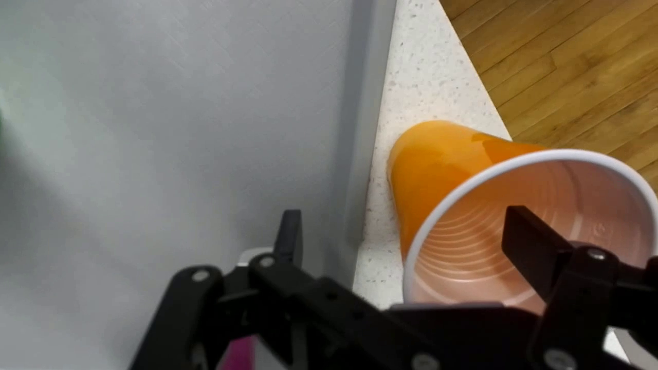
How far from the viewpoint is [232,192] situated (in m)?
0.24

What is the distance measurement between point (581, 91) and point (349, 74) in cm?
125.6

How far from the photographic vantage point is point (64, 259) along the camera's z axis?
0.25 m

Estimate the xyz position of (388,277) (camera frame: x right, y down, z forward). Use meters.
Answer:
(0.041, 0.066, 0.269)

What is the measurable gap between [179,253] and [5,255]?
111 millimetres

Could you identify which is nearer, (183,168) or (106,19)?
(106,19)

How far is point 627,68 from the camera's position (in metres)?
1.15

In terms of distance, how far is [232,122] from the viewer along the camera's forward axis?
0.22 meters

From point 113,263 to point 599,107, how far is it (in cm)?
140.5

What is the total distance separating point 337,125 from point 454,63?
7.4 centimetres

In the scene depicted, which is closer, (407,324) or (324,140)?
(407,324)

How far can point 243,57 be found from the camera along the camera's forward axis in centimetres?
20.5

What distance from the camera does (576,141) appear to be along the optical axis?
4.096 ft

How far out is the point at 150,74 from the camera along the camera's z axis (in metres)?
0.21

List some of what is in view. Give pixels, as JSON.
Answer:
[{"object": "purple cup", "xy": [240, 354]}]

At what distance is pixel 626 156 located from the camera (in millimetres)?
1271

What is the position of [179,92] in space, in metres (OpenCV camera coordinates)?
(-0.085, -0.052, 0.210)

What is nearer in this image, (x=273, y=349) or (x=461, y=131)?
(x=273, y=349)
